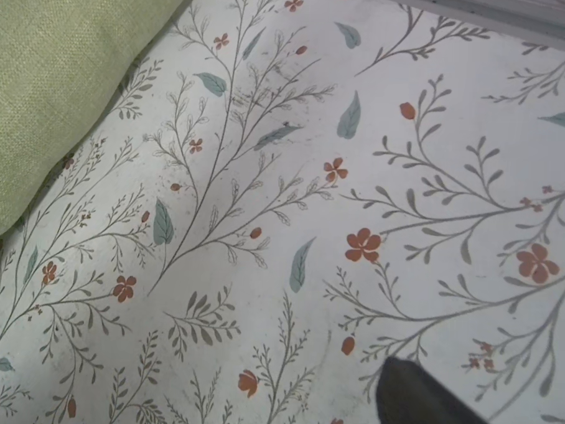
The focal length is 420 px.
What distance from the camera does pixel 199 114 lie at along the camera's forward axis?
315 millimetres

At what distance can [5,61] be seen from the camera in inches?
9.13

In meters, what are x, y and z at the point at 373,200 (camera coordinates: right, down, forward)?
(0.050, -0.009, 0.267)

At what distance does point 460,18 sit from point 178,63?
0.666 ft

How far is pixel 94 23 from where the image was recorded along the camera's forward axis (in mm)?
253

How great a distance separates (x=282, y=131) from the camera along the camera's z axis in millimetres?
294

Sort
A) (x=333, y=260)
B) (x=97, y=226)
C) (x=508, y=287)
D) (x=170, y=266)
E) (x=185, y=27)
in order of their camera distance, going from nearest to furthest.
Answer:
(x=508, y=287) → (x=333, y=260) → (x=170, y=266) → (x=97, y=226) → (x=185, y=27)

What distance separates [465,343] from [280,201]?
0.380 feet

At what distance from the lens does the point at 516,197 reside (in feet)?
0.823

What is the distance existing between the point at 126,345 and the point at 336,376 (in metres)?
0.136

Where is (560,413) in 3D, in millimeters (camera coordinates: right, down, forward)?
(113, 77, 226)

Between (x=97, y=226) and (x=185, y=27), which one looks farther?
(x=185, y=27)

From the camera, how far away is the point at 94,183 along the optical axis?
325 millimetres

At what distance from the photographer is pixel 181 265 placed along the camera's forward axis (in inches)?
11.25

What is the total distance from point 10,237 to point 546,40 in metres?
0.410

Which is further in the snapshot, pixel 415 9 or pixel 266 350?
pixel 415 9

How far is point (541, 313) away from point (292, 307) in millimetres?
116

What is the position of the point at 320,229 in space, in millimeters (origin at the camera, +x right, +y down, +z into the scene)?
(20, 8, 270)

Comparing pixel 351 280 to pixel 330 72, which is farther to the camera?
pixel 330 72

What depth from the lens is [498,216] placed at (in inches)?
9.87

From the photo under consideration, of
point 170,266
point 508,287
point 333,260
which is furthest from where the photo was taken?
point 170,266

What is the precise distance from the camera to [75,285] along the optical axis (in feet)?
0.997

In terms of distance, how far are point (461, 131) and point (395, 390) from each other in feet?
0.642
